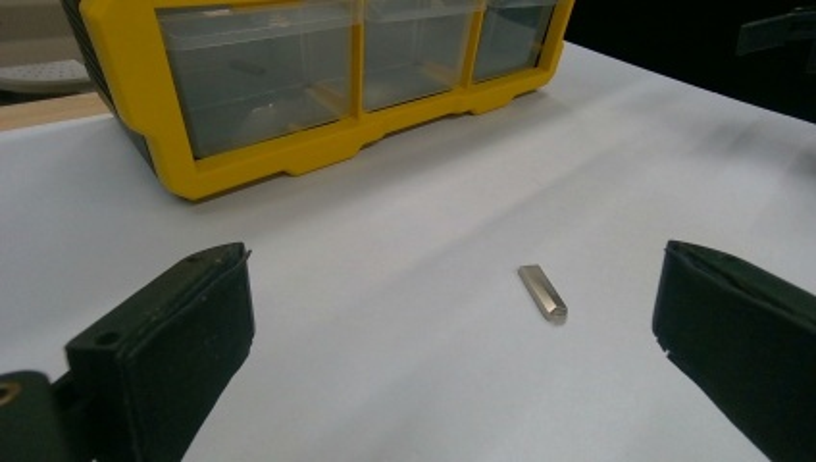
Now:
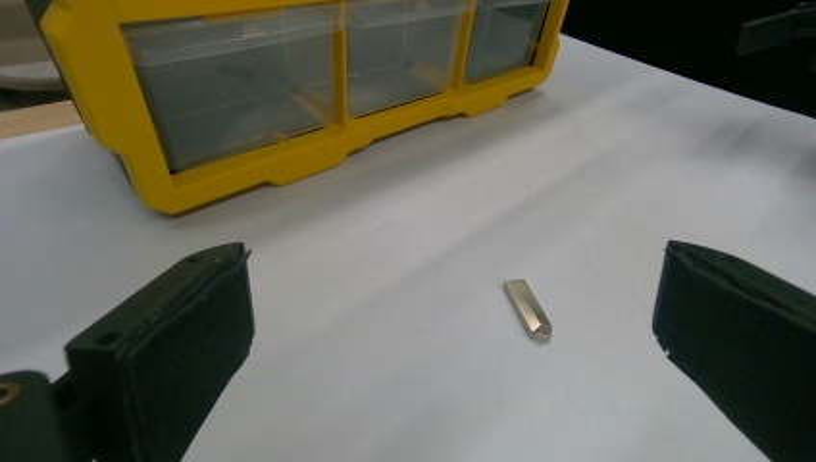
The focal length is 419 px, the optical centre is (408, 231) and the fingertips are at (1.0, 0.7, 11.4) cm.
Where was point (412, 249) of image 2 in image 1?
[427, 237]
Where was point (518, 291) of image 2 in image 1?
[533, 276]
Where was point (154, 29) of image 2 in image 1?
[186, 16]
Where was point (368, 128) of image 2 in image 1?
[381, 121]
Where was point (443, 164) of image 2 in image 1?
[454, 158]
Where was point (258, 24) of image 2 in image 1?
[281, 14]
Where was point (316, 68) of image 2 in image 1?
[330, 63]
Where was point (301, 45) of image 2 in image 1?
[316, 40]
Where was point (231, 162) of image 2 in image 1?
[250, 151]
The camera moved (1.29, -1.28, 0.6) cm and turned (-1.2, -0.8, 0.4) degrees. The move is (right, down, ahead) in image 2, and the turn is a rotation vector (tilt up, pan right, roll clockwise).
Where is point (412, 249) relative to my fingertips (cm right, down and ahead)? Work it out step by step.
In image 1: (427, 237)
Lens distortion: small
Corrected for the turn = (427, 237) rotated by (1.2, 0.8, -0.4) degrees = (433, 228)
Shift in x = 433 - 412 = 21 px
Pixels from centre = 433 - 408 = 25 px
Depth = (focal length · move right - pixels from centre · move ahead) / shift = (419 · 1.29 - 25 · 0.6) / 21 = (540.51 - 15) / 21 = 525.51 / 21 = 25.0 cm
Right of the camera = (x - centre x) · depth / focal length = (412 - 408) · 25.0 / 419 = 0.2 cm
Down from the camera = (y - centre y) · depth / focal length = (249 - 231) · 25.0 / 419 = 1.1 cm
Offset = (right, down, depth) - fingertips = (0.2, 1.1, 25.0) - (1.0, 0.7, 11.4) = (-0.8, 0.4, 13.6) cm
Would closing now pinch that exact spot? no
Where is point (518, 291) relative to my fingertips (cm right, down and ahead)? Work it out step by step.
In image 1: (533, 276)
Lens distortion: small
Corrected for the turn = (533, 276) rotated by (1.2, 0.8, -0.4) degrees = (539, 266)
Shift in y = 266 - 291 = -25 px
Pixels from centre = 266 - 231 = 35 px
Depth = (focal length · move down - pixels from centre · move ahead) / shift = (419 · (-1.28) - 35 · 0.6) / (-25) = (-536.32 - 21) / (-25) = -557.32 / (-25) = 22.3 cm
Right of the camera = (x - centre x) · depth / focal length = (518 - 408) · 22.3 / 419 = 5.9 cm
Down from the camera = (y - centre y) · depth / focal length = (291 - 231) · 22.3 / 419 = 3.2 cm
Offset = (right, down, depth) - fingertips = (5.9, 3.2, 22.3) - (1.0, 0.7, 11.4) = (4.9, 2.5, 10.9) cm
Would closing now pinch that exact spot? no
